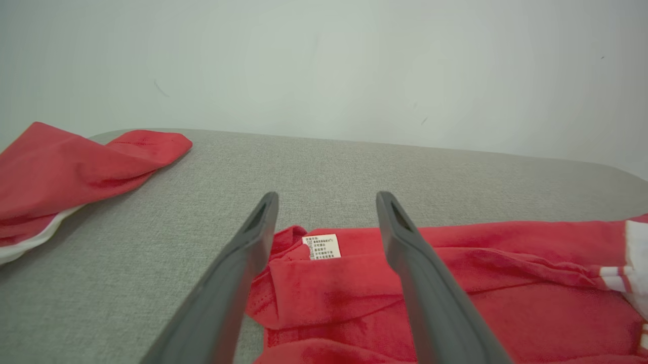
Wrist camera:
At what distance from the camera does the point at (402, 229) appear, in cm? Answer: 8 cm
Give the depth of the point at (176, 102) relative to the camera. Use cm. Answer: 49 cm
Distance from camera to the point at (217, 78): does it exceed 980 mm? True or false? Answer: false
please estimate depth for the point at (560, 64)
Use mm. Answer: 496 mm
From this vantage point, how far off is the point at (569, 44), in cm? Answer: 48 cm
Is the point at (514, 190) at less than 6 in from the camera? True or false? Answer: false
